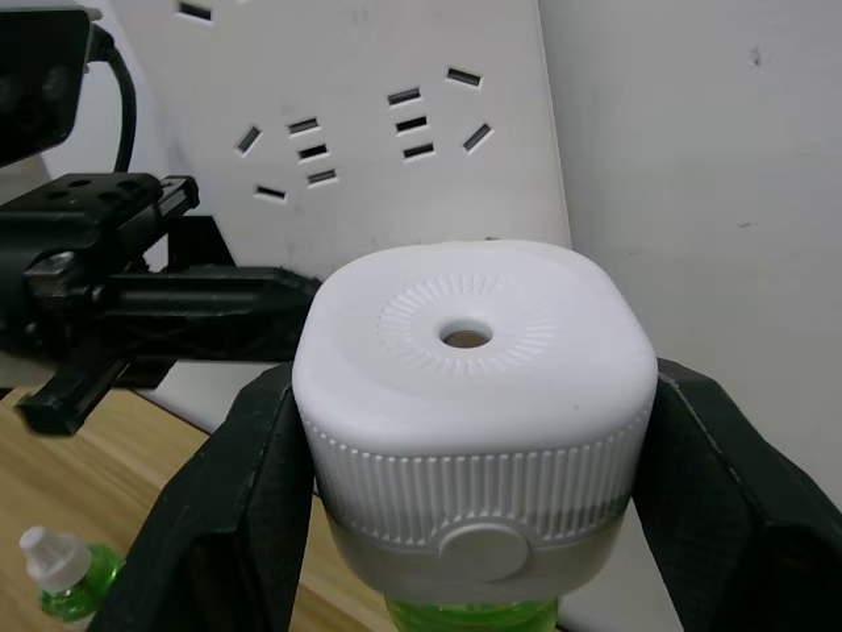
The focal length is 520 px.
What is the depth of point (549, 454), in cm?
6.7
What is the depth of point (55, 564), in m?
0.287
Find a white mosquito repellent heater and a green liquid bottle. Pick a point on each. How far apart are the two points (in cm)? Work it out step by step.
White mosquito repellent heater: pixel (474, 354), depth ≈ 7.8 cm
Green liquid bottle: pixel (467, 614), depth ≈ 8.7 cm
Difference across the image ≈ 4.4 cm
Depth difference = 8.7 − 7.8 = 0.9 cm
Distance = √(difference across the image² + depth difference²) = √(4.4² + 0.9²) = 4.5 cm
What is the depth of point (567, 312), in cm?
8.6
